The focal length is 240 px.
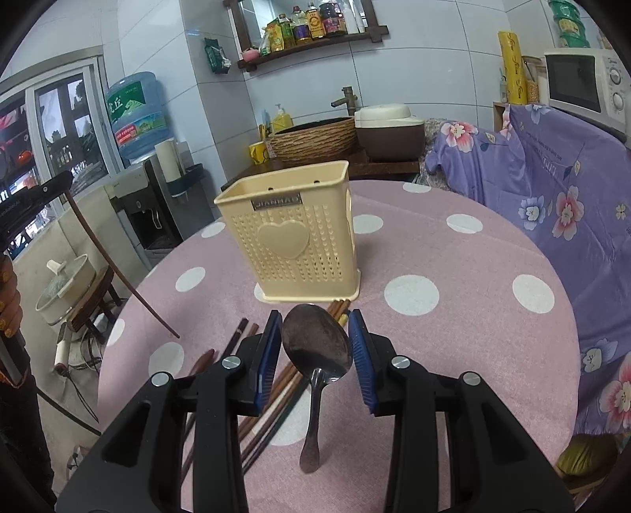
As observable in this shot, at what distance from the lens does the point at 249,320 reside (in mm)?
304

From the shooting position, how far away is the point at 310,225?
9.37 inches

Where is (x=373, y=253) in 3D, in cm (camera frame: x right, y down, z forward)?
(8.9, -0.2, 36.2)

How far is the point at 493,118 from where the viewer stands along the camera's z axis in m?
0.826

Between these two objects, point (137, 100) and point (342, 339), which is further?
point (137, 100)

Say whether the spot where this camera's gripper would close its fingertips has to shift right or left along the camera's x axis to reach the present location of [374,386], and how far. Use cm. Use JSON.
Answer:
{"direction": "right", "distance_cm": 1.8}

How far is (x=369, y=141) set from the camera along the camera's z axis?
0.704 meters

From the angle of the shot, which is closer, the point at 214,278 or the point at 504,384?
the point at 504,384

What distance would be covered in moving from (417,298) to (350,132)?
2.428ft

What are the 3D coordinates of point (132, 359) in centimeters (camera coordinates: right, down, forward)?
(-28.3, 16.2, 27.0)

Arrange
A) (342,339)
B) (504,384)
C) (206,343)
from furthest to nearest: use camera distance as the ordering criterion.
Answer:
(206,343) → (504,384) → (342,339)

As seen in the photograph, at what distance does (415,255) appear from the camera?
33.6 centimetres

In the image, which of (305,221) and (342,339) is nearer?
(342,339)

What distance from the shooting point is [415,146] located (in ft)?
2.214

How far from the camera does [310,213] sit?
0.228 m

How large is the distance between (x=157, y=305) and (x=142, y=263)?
2.944 feet

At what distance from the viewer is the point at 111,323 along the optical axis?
50.9cm

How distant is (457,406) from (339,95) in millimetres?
1266

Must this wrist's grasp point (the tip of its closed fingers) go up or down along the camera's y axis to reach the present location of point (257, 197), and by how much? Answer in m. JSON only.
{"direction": "up", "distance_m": 0.092}

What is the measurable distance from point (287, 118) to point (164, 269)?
3.243 ft

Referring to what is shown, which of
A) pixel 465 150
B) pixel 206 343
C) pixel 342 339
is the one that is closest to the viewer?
pixel 342 339

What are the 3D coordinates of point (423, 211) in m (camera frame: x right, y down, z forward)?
(0.208, -0.083, 0.431)

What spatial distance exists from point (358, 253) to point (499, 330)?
23.5cm

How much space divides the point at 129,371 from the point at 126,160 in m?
1.154

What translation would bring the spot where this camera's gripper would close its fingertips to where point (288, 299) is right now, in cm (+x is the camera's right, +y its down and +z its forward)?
(-3.6, 2.2, 18.5)

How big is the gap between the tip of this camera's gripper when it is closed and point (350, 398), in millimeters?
119

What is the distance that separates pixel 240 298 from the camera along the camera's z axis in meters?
0.342
